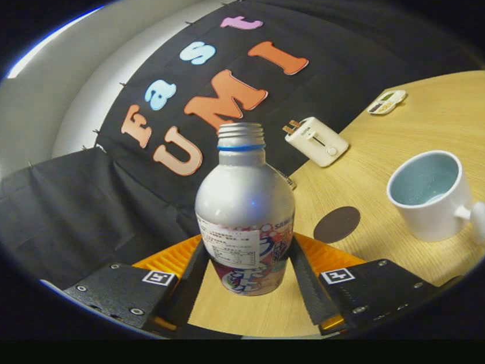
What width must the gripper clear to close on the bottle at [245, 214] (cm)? Probably around 5.8 cm.
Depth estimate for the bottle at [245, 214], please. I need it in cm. Its depth is about 9.4 cm.
